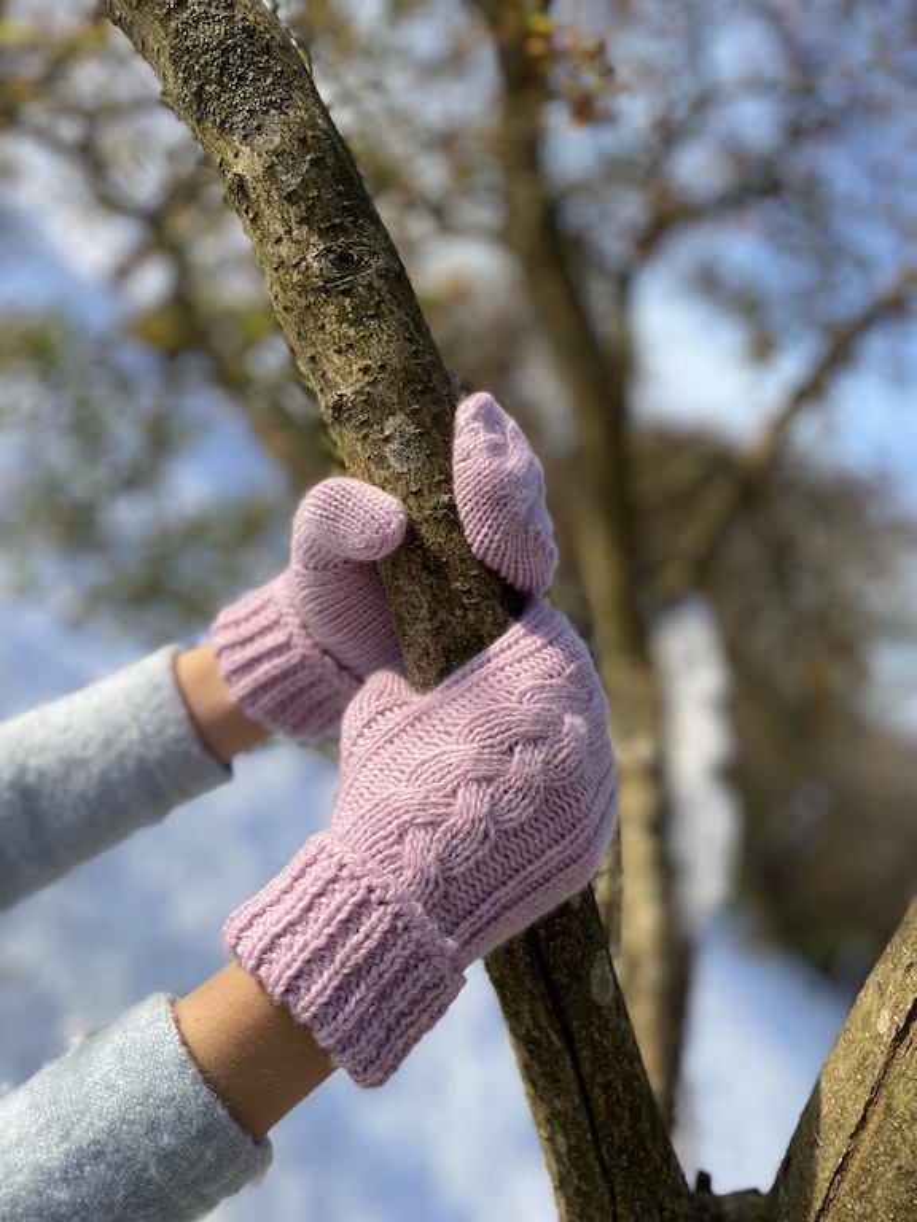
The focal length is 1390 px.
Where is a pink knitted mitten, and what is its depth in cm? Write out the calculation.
Pixel: (435, 842)
Opposite edges: (306, 1023), (583, 646)
Span in the image = √((583 − 306)² + (1023 − 646)²) = 468 px
Actual span ≈ 16.9 cm
Distance from the camera = focal length × actual span / span in the image = 1390 × 16.9 / 468 = 50.2 cm
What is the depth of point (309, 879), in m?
0.491
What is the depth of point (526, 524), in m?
0.526
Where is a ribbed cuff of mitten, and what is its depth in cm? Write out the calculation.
Pixel: (347, 957)
Opposite edges: (277, 877), (417, 1039)
Span in the image = √((417 − 277)² + (1039 − 877)²) = 214 px
Actual span ≈ 7.5 cm
Distance from the camera = focal length × actual span / span in the image = 1390 × 7.5 / 214 = 48.7 cm
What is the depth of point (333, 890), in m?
0.488
